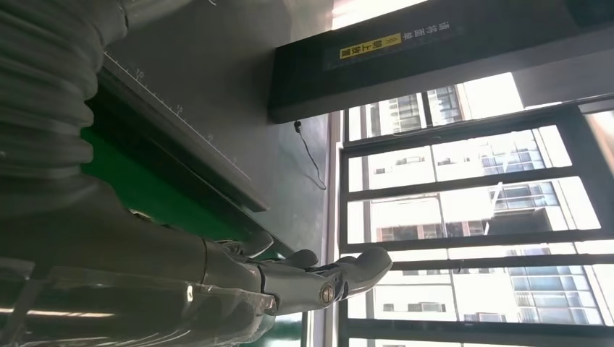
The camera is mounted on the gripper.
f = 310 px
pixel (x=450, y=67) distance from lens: 45 centimetres
